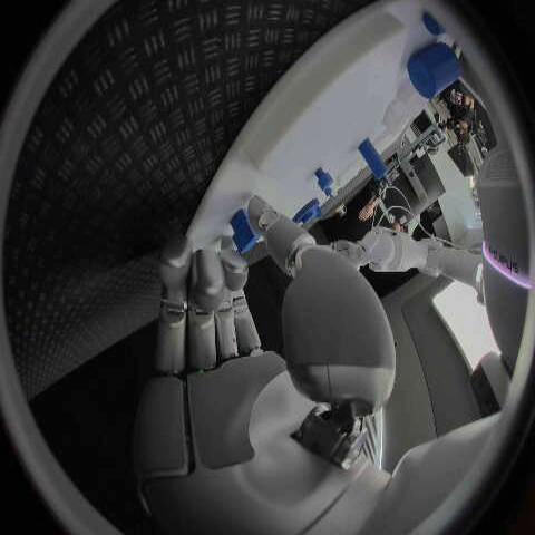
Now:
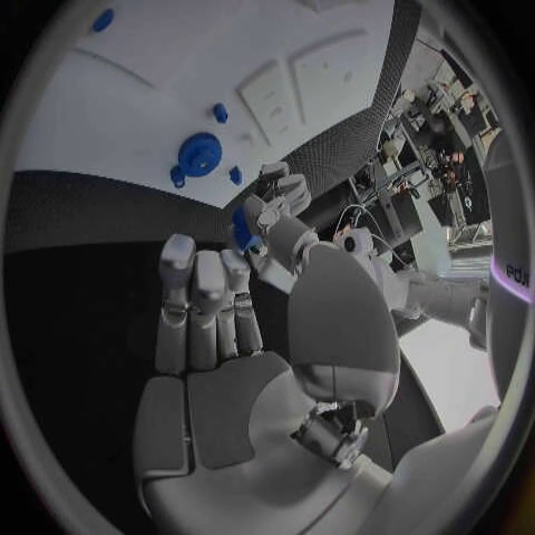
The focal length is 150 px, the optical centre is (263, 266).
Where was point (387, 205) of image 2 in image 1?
[410, 173]
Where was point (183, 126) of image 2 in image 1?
[304, 203]
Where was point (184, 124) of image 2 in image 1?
[305, 202]
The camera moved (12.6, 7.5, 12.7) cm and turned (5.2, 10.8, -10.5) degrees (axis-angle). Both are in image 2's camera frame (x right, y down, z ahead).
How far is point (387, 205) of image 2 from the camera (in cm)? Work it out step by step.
Match in image 1: (410, 173)
Lens distortion: too large to triangulate
Depth ≈ 86.7 cm
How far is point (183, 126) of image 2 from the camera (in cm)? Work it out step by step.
Match in image 1: (304, 203)
Lens distortion: too large to triangulate
Depth ≈ 12.8 cm
